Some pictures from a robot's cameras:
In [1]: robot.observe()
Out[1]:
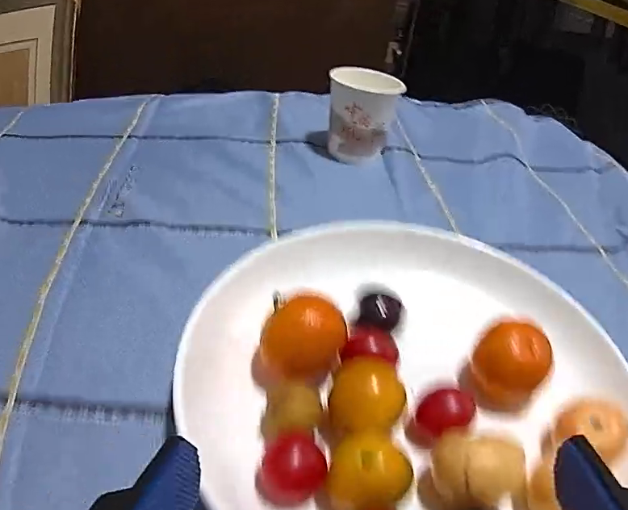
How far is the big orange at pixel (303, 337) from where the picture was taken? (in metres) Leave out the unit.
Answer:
0.230
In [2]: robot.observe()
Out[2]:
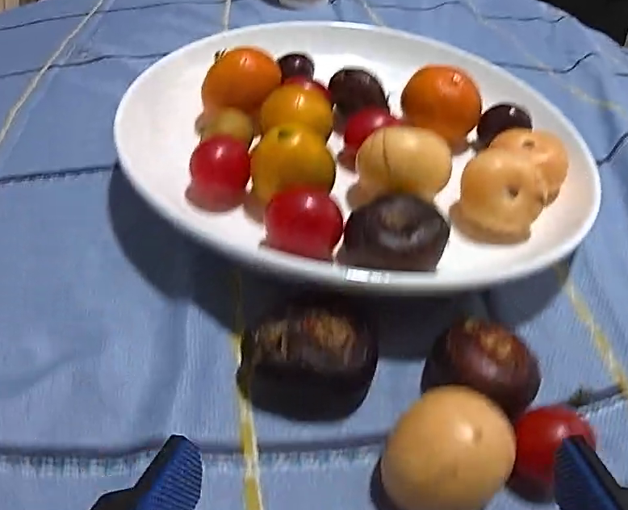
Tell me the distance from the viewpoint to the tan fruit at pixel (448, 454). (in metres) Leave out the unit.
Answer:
0.124
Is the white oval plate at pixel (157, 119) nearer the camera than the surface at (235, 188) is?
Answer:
Nope.
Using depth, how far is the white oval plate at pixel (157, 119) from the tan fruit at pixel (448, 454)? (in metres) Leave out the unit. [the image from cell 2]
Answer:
0.214
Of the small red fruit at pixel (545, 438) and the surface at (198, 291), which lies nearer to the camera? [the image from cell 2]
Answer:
small red fruit at pixel (545, 438)
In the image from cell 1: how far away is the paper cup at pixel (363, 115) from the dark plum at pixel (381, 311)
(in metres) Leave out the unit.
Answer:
0.247
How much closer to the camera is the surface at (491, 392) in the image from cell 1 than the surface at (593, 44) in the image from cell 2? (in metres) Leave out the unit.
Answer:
0.265
